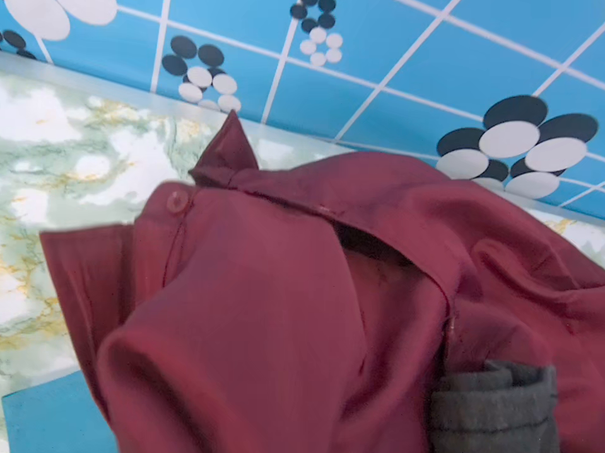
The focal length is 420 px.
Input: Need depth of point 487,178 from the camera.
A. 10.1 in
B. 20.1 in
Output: B.
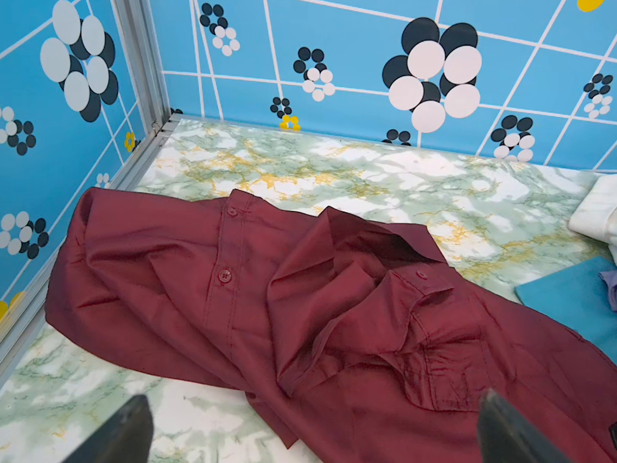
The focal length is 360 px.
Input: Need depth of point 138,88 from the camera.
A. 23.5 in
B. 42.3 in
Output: A.
